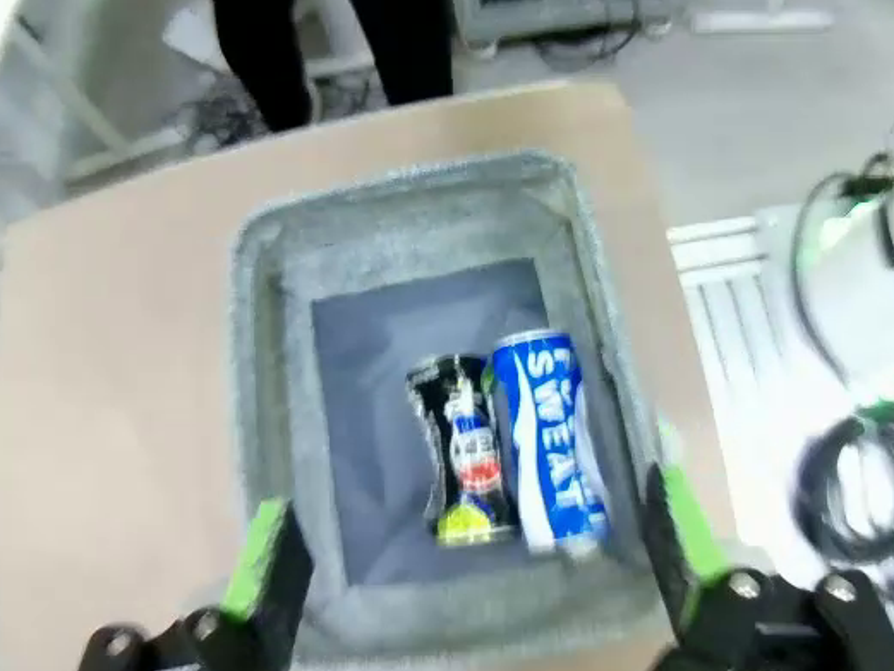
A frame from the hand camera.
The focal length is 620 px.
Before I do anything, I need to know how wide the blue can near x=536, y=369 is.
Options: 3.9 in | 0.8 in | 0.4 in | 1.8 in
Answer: 1.8 in
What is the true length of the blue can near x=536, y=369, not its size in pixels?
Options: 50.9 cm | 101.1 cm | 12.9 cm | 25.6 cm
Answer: 12.9 cm
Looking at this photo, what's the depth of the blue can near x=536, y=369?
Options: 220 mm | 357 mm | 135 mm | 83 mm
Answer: 357 mm
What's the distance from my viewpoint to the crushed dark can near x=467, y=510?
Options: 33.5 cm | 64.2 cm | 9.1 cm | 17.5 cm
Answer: 33.5 cm
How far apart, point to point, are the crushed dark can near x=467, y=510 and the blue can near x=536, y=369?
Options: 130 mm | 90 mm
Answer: 90 mm
